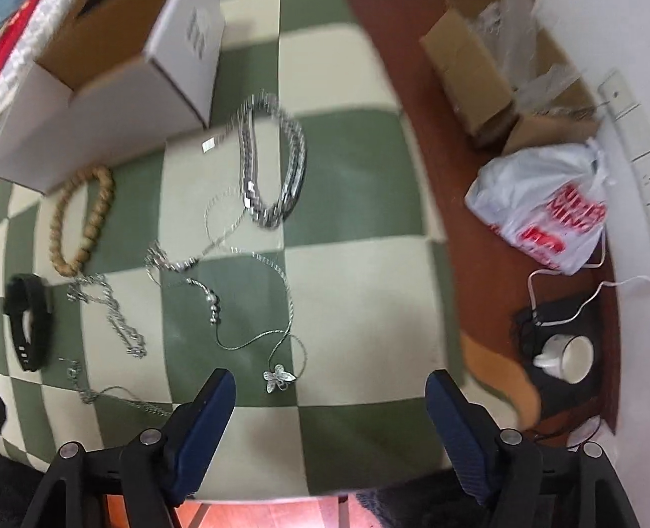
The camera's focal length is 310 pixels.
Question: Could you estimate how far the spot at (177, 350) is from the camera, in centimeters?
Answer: 14.8

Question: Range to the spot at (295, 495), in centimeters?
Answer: 13.2

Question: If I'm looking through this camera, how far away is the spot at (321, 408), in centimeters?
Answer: 13.8

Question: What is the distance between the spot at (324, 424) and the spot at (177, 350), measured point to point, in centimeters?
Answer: 8.7

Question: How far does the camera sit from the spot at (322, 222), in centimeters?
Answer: 15.0

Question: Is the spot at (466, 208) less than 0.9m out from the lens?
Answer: yep

